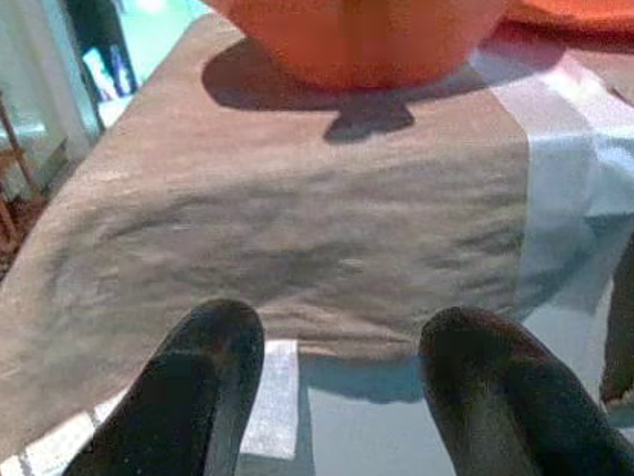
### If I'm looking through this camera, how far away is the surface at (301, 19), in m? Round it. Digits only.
0.25

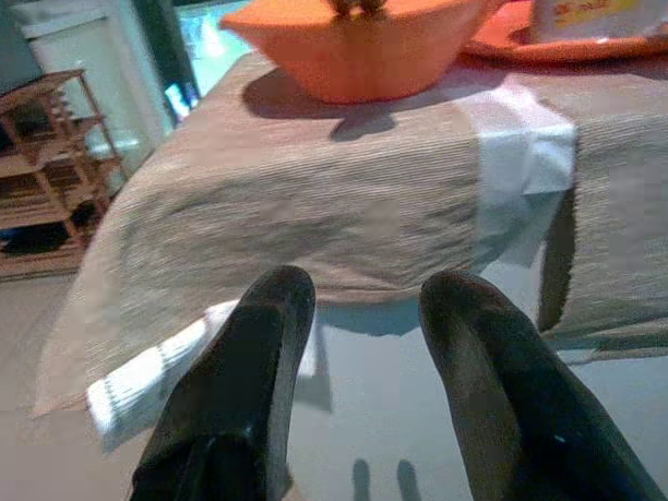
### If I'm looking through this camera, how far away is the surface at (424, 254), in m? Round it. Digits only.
0.25

